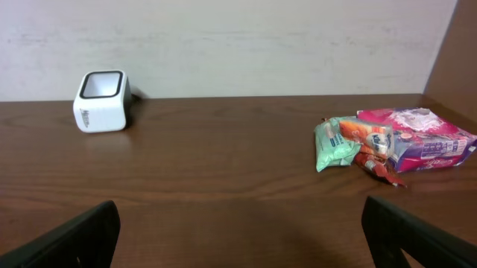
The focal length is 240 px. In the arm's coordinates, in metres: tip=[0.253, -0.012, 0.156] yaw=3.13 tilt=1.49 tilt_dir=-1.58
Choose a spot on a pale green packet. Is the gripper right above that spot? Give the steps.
Pale green packet: at (337, 149)
Going straight down, the gripper lands: below the picture
Gap right in the picture: about 0.150 m
Gap up in the picture: about 0.248 m
Picture right, in the arm's axes = (cos(yaw), sin(yaw)) = (cos(3.13), sin(3.13)) = (-1.000, 0.012)
Picture up, in the arm's axes = (-sin(yaw), cos(yaw)) = (-0.012, -1.000)
Move = gap right * picture right + gap up * picture up = 0.150 * (-1.000, 0.012) + 0.248 * (-0.012, -1.000) = (-0.153, -0.246) m
Goal = tip + move = (0.253, -0.012) + (-0.153, -0.246) = (0.100, -0.258) m
Distance to move = sqrt((-0.153)^2 + (-0.246)^2) = 0.290 m
Lined up (within 0.02 m)? 0.290 >= 0.02, so no
